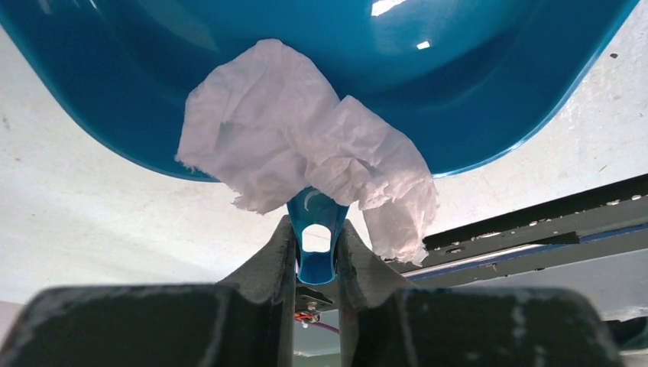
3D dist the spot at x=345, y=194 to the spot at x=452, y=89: 7.1cm
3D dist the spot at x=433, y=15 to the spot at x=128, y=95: 11.6cm
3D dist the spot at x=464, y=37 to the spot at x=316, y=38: 5.6cm
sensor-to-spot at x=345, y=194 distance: 10.8cm
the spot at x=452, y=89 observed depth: 13.8cm
